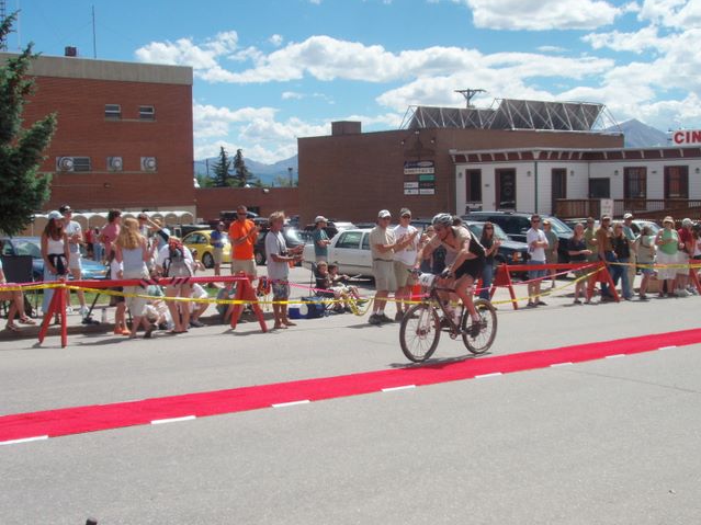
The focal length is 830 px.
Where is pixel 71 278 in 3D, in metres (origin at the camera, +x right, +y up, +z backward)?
(-5.12, -0.30, -15.29)

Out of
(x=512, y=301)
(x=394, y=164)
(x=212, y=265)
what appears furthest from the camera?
(x=394, y=164)

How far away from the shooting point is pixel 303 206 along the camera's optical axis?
183ft

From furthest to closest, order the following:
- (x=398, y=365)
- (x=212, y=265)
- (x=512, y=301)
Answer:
(x=212, y=265) > (x=512, y=301) > (x=398, y=365)

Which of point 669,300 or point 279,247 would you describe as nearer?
point 279,247

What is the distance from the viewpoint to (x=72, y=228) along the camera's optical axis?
50.4ft

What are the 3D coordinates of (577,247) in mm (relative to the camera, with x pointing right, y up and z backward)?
(5288, 358, -19356)

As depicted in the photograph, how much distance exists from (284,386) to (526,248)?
16.2 metres

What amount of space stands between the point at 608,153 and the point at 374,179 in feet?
45.2

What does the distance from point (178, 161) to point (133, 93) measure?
5047 millimetres

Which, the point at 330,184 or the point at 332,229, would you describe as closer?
the point at 332,229

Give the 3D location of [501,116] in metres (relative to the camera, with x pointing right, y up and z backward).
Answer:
(10.56, 10.17, -57.96)

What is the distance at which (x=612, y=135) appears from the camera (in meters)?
59.4

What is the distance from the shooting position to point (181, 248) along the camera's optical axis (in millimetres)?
13377

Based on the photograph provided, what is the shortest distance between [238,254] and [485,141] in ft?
120

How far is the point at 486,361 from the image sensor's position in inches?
417

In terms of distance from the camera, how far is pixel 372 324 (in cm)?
1434

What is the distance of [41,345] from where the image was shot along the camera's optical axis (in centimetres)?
1207

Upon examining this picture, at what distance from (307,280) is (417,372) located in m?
15.3

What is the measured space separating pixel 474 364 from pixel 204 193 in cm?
6313

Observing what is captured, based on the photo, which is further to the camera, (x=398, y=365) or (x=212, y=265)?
(x=212, y=265)

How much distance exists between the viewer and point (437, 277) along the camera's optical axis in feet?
34.2

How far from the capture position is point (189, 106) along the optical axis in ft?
176
